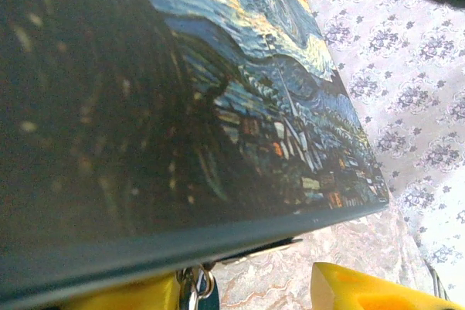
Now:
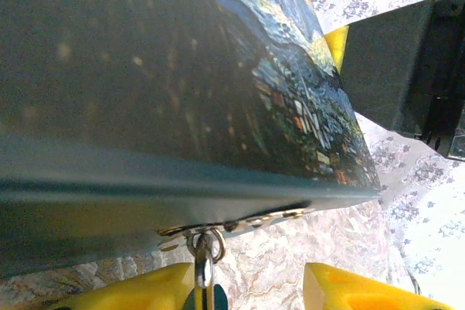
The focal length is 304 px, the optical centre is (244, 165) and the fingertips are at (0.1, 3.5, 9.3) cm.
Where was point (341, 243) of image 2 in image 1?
[343, 236]
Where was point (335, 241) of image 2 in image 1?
[337, 235]
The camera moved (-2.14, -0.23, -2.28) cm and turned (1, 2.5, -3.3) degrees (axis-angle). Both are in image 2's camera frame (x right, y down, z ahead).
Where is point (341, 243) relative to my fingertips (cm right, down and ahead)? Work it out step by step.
In image 1: (343, 236)
Lens distortion: small
Without the rotation = (343, 236) rotated by (-1, -2.5, 3.3) degrees = (325, 246)
Parallax in x = 325 − 341 = -16 px
Pixels from centre = 325 − 244 = 81 px
Depth = (focal length × move right − pixels from centre × move ahead) ÷ parallax = (304 × (-2.14) − 81 × (-2.28)) ÷ (-16) = (-650.56 − (-184.68)) ÷ (-16) = -465.88 ÷ (-16) = 29.1 cm
Right of the camera = (x − centre x) × depth ÷ focal length = (341 − 244) × 29.1 ÷ 304 = 9.3 cm
Down from the camera = (y − centre y) × depth ÷ focal length = (243 − 165) × 29.1 ÷ 304 = 7.5 cm
From the fingertips = (right, down, depth) − fingertips = (9.3, 7.5, 29.1) − (0.1, 3.5, 9.3) = (9.2, 4.0, 19.8) cm
Is that point where the fingertips would close? no
